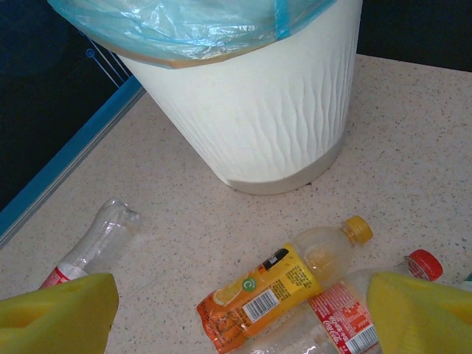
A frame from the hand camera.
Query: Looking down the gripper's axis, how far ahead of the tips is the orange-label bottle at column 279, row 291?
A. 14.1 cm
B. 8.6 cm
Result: A
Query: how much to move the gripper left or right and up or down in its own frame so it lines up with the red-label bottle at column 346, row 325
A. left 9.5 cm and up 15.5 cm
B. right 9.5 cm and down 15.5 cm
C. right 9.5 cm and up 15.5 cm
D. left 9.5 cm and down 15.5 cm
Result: B
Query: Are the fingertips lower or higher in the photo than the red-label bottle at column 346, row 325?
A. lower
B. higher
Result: B
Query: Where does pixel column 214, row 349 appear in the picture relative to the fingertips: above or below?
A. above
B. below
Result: B
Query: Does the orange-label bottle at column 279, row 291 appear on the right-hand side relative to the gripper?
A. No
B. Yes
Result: B
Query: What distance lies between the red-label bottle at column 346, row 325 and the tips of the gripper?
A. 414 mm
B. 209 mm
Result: B
